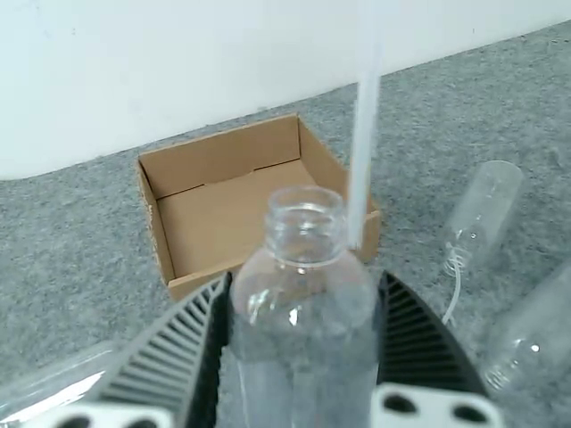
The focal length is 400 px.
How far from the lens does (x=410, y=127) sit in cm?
53.7

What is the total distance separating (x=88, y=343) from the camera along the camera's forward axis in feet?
1.163

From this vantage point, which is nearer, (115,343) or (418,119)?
(115,343)

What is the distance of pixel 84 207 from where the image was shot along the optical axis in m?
0.472

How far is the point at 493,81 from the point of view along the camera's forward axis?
1.951ft

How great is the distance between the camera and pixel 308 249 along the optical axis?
108 mm

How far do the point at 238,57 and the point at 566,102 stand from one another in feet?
1.470

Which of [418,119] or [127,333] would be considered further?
[418,119]

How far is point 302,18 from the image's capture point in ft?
1.738

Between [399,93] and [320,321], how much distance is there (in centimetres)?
55.4

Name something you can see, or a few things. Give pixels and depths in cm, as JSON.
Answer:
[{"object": "grey counter", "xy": [80, 241], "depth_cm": 43.7}, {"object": "white wall", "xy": [177, 61], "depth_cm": 50.8}, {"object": "bottle", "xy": [304, 232], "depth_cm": 10.8}, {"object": "cardboard box", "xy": [223, 161], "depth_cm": 47.9}]

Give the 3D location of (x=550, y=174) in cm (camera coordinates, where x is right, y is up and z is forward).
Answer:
(30.3, 4.8, 45.7)

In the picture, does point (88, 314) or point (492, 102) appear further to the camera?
point (492, 102)

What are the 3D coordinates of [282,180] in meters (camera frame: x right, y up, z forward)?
(-0.002, 0.043, 0.485)

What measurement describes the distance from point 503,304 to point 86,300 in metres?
0.382

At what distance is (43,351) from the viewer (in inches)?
13.91

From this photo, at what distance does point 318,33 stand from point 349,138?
152 mm

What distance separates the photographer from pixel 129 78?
500 millimetres
